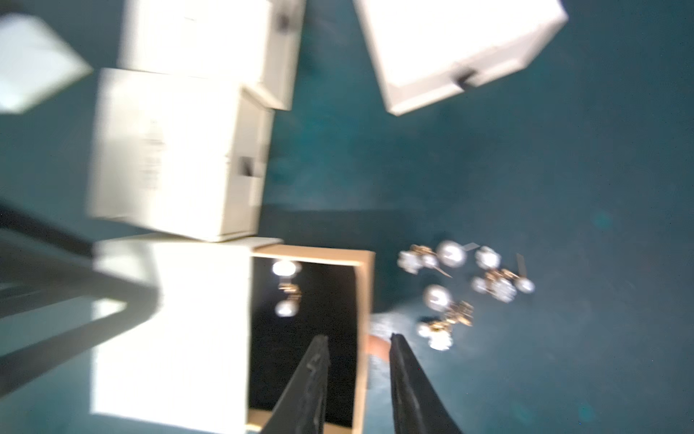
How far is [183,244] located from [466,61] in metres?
0.172

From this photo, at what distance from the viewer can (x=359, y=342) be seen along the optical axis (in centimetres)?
13.1

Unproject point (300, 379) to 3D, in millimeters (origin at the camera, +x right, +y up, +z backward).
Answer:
(-15, -47, -74)

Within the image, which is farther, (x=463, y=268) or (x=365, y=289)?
(x=463, y=268)

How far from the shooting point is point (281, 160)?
16.5 centimetres

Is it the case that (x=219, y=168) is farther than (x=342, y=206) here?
No

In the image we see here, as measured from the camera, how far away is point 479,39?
11.5cm

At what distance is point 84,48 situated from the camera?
0.607 ft

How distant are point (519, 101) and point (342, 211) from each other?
12.4 cm

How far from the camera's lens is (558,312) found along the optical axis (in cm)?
14.2

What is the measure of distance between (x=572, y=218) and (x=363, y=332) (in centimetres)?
13.6

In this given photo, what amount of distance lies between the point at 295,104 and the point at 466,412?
0.212 meters

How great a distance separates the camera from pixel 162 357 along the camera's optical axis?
0.136 metres

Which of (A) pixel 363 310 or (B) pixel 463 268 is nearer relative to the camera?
(A) pixel 363 310

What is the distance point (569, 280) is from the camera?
14.2 cm

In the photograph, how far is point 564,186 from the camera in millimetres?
143

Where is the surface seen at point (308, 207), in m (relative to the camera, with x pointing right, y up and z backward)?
(-0.026, 0.004, -0.162)
